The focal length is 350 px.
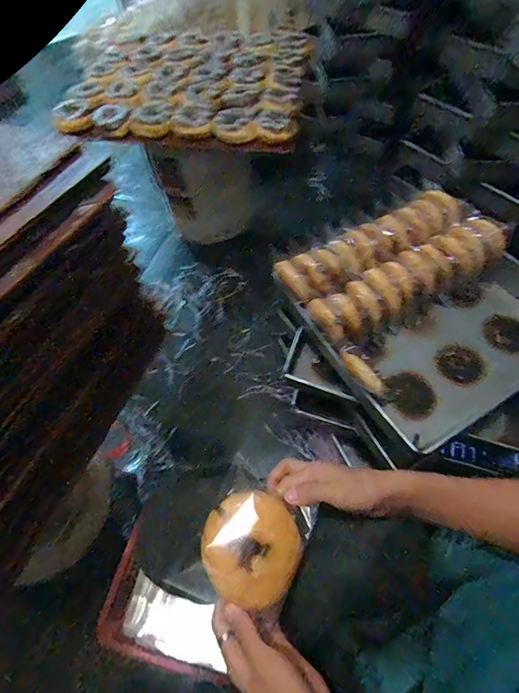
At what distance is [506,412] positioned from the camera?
627 millimetres

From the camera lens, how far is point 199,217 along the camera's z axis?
103.8 centimetres

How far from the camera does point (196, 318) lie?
97.6 centimetres

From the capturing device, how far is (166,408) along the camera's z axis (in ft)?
2.81

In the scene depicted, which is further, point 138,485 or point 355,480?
point 138,485

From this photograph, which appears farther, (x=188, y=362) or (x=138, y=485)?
(x=188, y=362)

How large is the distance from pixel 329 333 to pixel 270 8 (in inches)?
62.38

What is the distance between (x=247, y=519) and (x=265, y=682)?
0.399ft

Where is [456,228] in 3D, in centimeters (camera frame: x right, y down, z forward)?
(36.2, -21.6, 64.0)

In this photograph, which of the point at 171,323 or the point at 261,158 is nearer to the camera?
the point at 261,158

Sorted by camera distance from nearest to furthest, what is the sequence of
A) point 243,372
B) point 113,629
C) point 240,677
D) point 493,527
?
point 240,677
point 493,527
point 113,629
point 243,372

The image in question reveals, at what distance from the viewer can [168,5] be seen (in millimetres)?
1930

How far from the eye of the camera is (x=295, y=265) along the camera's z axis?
2.058 ft

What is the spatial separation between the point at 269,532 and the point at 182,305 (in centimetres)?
75.0

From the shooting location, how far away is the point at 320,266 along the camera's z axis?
0.60 meters

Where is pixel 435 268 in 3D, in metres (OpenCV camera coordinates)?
(0.308, -0.136, 0.607)

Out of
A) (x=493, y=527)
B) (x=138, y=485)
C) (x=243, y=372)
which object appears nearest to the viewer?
(x=493, y=527)

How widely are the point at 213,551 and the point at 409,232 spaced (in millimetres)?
617

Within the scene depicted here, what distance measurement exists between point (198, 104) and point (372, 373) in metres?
0.74

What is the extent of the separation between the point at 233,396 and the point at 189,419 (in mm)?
124

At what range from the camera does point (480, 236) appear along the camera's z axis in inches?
24.60

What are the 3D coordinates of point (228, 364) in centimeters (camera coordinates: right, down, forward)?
(-8.1, 4.8, 91.1)

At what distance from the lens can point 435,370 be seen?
609 mm
